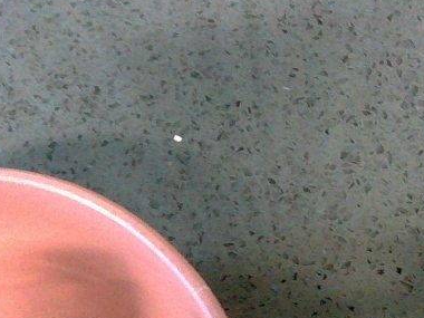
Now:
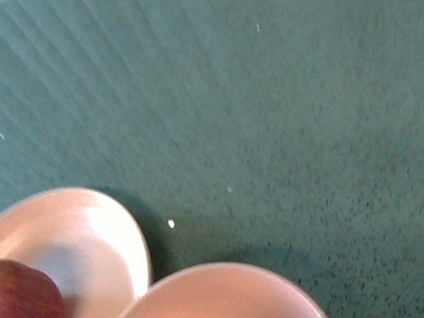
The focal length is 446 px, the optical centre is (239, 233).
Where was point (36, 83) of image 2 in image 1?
out of view
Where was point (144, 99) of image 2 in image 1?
out of view
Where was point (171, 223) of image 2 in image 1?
out of view
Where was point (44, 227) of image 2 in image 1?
out of view
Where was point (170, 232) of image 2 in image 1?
out of view
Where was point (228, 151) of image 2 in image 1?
out of view
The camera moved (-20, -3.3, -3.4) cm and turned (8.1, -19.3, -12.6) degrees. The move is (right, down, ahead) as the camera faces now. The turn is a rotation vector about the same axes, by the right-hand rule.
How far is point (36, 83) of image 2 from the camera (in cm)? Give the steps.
Match in image 1: out of view, so can't triangulate
Depth by eye: about 49.8 cm
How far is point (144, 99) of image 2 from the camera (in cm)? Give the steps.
Match in image 1: out of view, so can't triangulate
Depth by eye: about 41.1 cm
